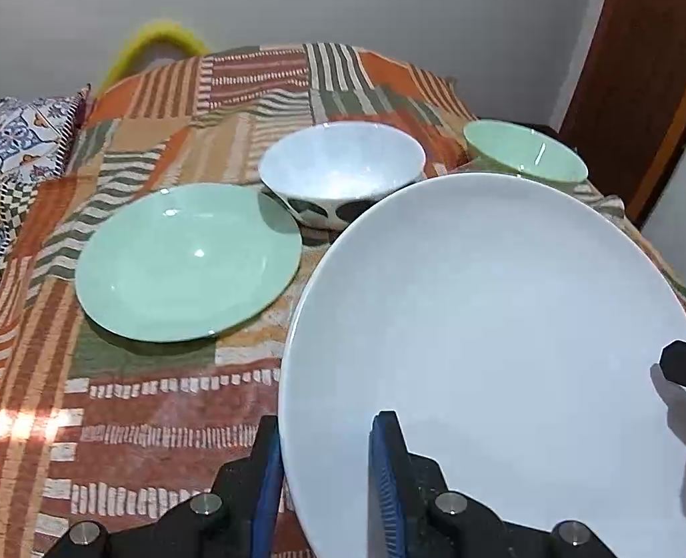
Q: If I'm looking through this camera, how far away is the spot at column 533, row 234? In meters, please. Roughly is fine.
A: Approximately 0.17 meters.
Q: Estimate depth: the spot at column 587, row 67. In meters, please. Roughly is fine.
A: Roughly 1.79 meters.
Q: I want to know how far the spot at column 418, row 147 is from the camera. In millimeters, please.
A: Looks like 352 millimeters.
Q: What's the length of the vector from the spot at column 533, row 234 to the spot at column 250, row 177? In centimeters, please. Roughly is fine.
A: That's roughly 30 centimeters.
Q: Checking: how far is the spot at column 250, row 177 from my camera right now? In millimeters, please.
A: The depth is 399 millimeters.
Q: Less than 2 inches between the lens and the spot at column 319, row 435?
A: No
